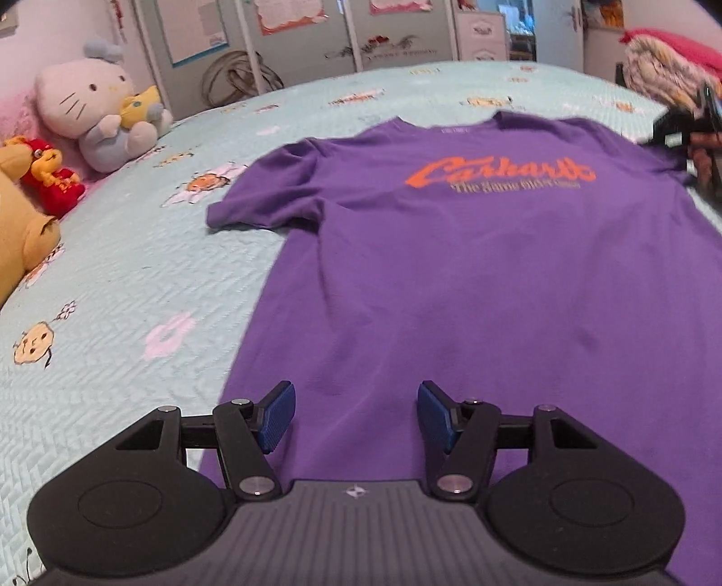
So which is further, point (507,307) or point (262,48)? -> point (262,48)
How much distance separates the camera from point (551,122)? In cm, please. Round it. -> 37
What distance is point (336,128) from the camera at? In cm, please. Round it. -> 53
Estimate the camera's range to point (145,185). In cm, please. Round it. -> 57
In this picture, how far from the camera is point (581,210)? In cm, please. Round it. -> 24
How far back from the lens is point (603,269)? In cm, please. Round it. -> 19
